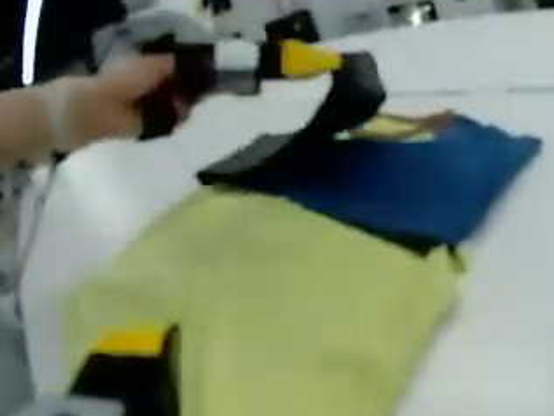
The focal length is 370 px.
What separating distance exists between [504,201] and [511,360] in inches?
5.05

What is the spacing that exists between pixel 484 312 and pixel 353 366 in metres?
0.074

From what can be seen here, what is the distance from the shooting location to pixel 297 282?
24.7cm

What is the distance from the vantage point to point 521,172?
0.234m

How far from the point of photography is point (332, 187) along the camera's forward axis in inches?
12.86

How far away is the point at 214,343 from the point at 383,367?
0.371 ft

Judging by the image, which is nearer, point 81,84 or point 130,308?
point 81,84

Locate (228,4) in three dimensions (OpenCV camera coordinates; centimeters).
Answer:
(-56.3, -190.6, 312.2)

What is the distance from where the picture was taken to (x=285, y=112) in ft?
2.029

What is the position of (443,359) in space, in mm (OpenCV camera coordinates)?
(76, 77, 155)

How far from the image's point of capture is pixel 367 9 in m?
2.405

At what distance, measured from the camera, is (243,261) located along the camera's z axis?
11.59 inches

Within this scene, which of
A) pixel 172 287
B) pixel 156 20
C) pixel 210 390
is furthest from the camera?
pixel 172 287

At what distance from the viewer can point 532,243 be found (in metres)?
0.181

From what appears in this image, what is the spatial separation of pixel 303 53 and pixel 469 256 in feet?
0.625

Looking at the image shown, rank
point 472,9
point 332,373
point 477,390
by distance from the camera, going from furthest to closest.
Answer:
point 472,9 > point 332,373 > point 477,390

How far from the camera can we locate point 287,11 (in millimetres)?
2683

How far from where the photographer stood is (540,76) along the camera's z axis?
0.356 meters

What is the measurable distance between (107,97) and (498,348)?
311mm

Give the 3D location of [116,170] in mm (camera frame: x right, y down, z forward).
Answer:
(-382, -75, 801)

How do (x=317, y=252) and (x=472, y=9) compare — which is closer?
(x=317, y=252)

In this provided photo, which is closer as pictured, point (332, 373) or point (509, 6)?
point (332, 373)

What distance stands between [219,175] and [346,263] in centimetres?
24.2
